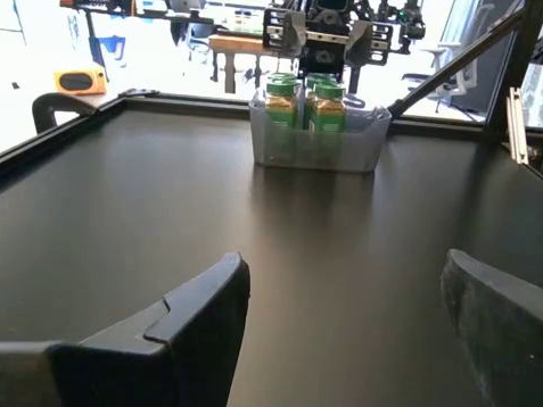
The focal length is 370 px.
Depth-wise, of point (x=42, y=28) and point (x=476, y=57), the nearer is point (x=476, y=57).
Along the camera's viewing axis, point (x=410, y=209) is 0.514 m out.
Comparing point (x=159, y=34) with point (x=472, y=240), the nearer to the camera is point (x=472, y=240).
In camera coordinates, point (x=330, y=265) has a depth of 0.400 m.
